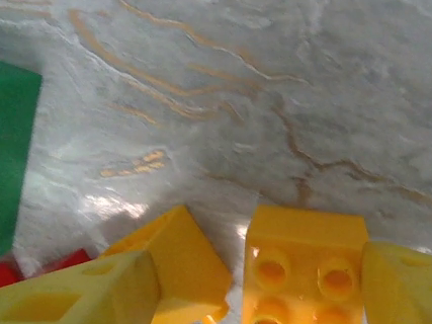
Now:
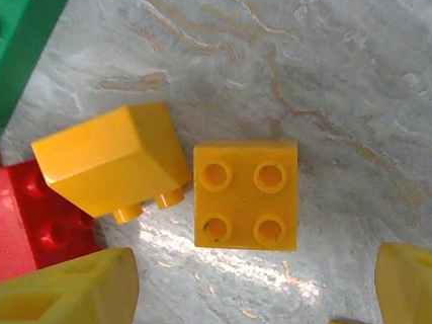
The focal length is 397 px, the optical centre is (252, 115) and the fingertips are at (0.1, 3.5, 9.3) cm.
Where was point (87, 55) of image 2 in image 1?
[76, 144]
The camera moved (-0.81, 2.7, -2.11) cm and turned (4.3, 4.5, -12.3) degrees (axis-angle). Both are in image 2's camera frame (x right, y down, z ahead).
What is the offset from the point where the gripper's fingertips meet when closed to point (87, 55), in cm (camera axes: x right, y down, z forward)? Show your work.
Same point in image 1: (76, 144)
Lens distortion: small
Without the rotation = (76, 144) rotated by (-4.3, -4.5, 12.3) degrees = (31, 132)
Parallax in y = 132 - 55 = 77 px
Pixels from centre = 132 - 115 = 17 px
Depth = (focal length * move down - pixels from centre * move ahead) / parallax = (397 * 2.7 - 17 * (-2.11)) / 77 = (1071.9 - (-35.87)) / 77 = 1107.77 / 77 = 14.4 cm
Right of the camera = (x - centre x) * depth / focal length = (87 - 252) * 14.4 / 397 = -6.0 cm
Down from the camera = (y - centre y) * depth / focal length = (55 - 115) * 14.4 / 397 = -2.2 cm
Offset = (right, down, depth) - fingertips = (-6.0, -2.2, 14.4) - (0.1, 3.5, 9.3) = (-6.1, -5.7, 5.1) cm
Is that point where the fingertips would close? no
